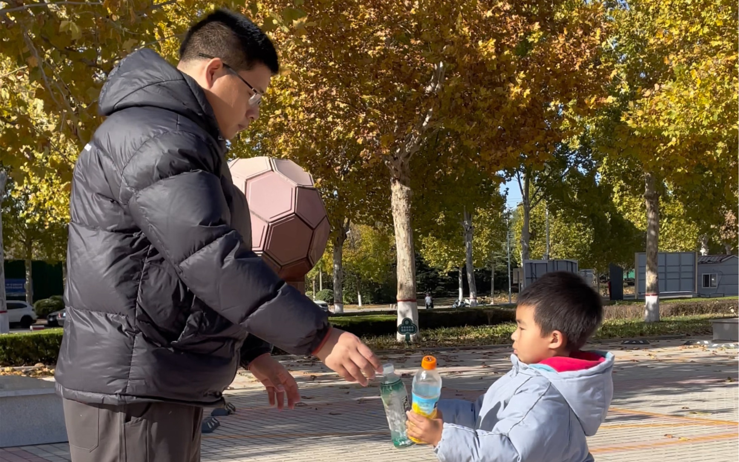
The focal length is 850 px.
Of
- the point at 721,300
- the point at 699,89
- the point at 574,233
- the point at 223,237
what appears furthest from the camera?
the point at 574,233

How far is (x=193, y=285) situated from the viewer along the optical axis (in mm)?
2340

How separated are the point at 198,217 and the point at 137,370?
498mm

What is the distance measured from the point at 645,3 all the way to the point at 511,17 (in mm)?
5896

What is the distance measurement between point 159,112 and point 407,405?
156 cm

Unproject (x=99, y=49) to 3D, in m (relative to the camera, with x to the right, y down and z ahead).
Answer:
(-3.24, -2.18, 10.20)

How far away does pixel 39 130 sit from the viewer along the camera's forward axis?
900cm

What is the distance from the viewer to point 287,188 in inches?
468

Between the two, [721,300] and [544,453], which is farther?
[721,300]

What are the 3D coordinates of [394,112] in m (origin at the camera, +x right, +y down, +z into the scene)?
(0.60, -2.82, 20.08)

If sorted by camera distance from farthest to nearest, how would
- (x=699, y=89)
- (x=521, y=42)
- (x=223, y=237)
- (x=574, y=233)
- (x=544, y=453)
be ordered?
(x=574, y=233)
(x=521, y=42)
(x=699, y=89)
(x=544, y=453)
(x=223, y=237)

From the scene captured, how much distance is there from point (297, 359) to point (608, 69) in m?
11.7

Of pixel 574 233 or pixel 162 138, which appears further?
pixel 574 233

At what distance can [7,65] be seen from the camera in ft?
63.1

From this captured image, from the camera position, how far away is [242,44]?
282 centimetres

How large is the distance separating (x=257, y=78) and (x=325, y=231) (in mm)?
9518

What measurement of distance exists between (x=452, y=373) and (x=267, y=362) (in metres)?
12.0

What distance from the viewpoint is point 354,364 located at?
2.40 meters

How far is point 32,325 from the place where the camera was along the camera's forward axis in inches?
1428

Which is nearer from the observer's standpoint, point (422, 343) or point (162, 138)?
point (162, 138)

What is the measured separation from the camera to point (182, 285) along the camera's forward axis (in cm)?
246

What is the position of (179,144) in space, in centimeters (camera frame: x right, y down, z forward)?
(-54, -25, 243)

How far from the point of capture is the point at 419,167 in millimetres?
28672
